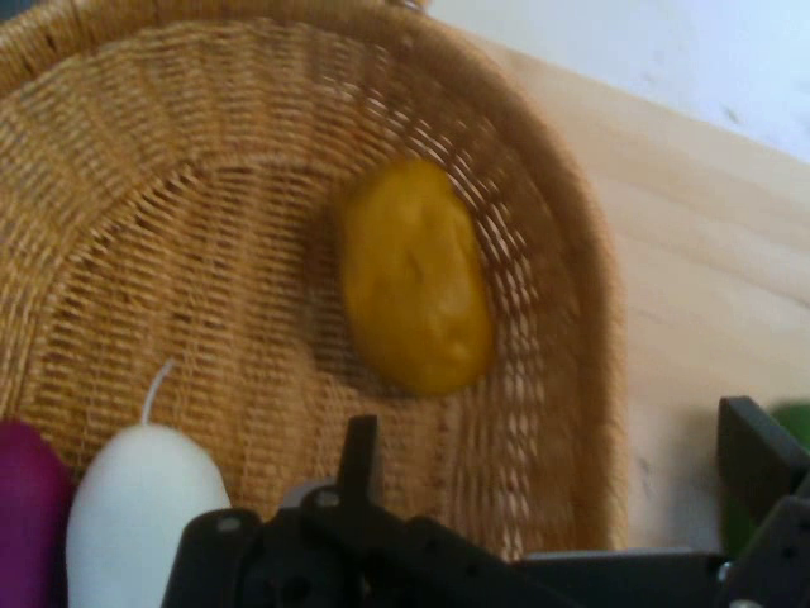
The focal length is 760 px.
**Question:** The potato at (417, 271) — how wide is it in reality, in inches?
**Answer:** 2.1 inches.

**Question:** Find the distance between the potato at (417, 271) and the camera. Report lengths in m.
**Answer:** 0.276 metres.

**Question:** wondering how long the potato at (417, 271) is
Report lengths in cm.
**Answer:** 9.0 centimetres.

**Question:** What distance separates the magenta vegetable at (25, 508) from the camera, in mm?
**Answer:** 248 millimetres.

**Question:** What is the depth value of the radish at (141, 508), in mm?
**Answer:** 247 millimetres.

